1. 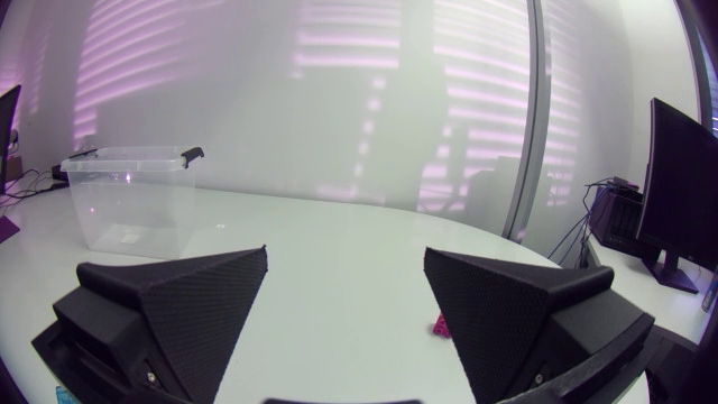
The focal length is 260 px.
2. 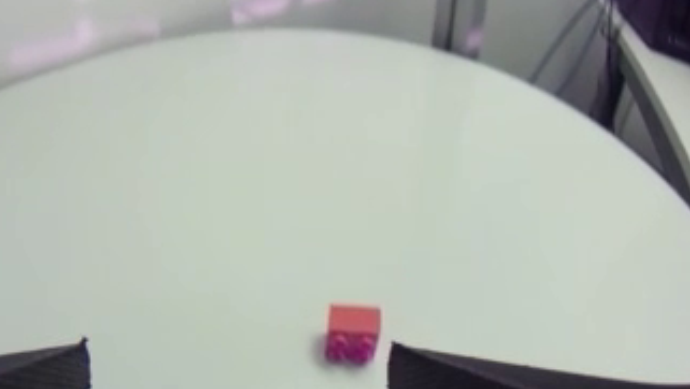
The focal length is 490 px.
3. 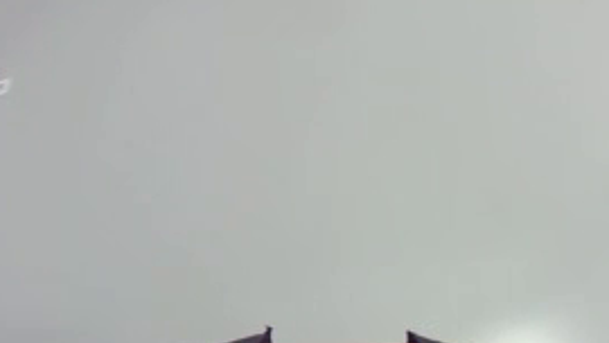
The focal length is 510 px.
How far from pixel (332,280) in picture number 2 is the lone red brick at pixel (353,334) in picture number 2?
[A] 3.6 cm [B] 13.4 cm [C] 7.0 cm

[C] 7.0 cm

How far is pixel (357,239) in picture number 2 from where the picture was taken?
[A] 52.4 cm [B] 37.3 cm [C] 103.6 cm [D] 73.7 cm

[B] 37.3 cm

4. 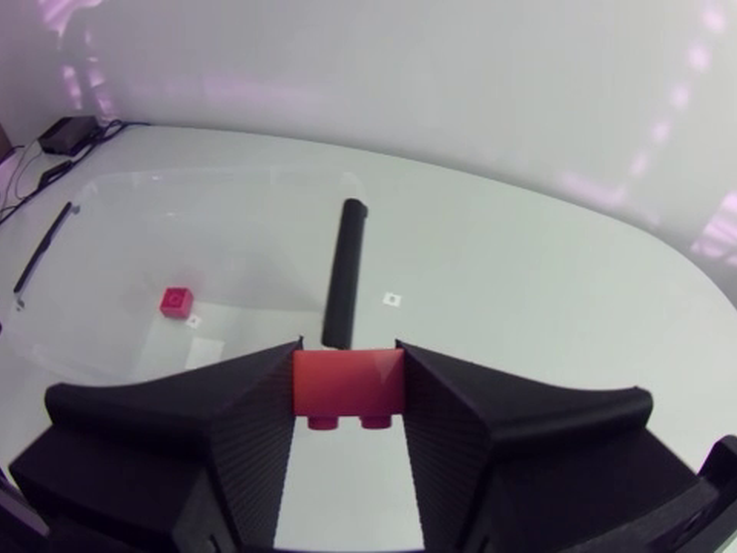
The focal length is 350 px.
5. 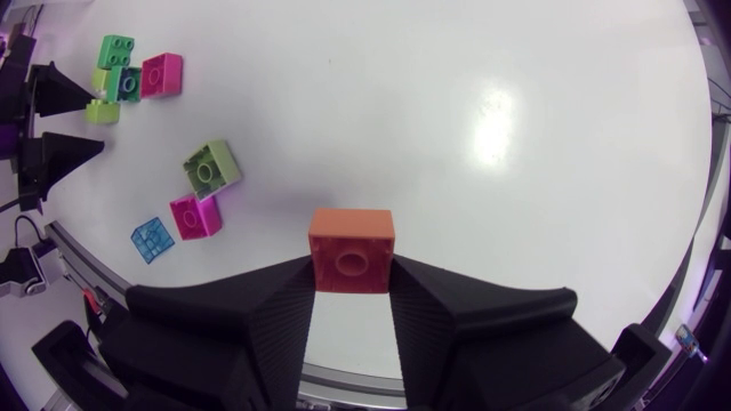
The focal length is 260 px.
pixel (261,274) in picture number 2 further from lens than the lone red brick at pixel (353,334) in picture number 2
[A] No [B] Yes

[B] Yes

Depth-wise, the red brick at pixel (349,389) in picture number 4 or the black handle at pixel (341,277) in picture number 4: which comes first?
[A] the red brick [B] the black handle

[A] the red brick

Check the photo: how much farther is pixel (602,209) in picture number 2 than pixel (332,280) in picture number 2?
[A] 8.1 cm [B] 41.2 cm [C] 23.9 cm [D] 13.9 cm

[A] 8.1 cm

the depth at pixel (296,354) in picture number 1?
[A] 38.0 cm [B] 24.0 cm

[B] 24.0 cm

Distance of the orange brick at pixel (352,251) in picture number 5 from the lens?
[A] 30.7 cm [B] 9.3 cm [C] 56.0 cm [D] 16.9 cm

[B] 9.3 cm

